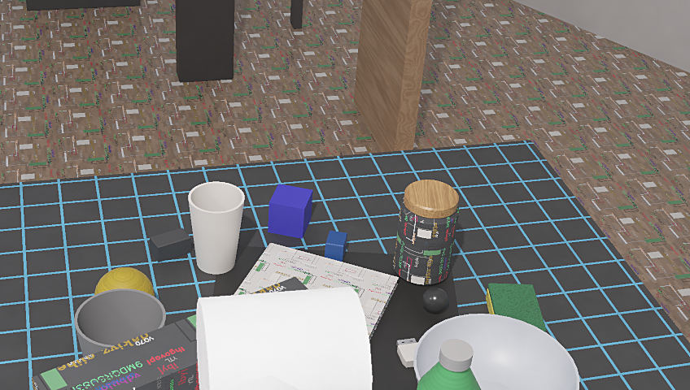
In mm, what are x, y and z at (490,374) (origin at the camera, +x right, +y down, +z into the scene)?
(161, 200, 1191)

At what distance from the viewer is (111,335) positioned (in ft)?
3.71

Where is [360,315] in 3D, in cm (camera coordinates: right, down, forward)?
(0.7, 5.4, 48.2)

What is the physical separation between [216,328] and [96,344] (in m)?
0.61

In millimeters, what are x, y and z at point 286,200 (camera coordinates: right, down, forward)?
(-74, 7, 1374)

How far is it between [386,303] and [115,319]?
33.1 cm

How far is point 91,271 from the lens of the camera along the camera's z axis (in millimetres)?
1299

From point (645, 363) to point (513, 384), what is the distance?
0.556ft

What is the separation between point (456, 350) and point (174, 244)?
47.2 cm

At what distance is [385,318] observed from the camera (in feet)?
4.15

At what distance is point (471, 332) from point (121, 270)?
39.7 centimetres

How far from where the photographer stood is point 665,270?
9.321 ft

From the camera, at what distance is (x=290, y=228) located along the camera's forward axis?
1382 mm

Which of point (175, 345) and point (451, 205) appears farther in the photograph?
point (451, 205)

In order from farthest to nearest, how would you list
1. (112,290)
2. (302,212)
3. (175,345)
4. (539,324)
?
(302,212), (539,324), (112,290), (175,345)

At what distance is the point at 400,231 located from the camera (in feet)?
4.26

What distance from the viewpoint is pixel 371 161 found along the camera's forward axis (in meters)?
1.55

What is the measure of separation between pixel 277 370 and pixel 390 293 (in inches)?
32.58

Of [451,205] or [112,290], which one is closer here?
[112,290]

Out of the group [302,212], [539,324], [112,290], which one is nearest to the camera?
[112,290]

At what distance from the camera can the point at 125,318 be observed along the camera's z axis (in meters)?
1.13

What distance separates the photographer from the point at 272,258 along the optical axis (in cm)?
132.7
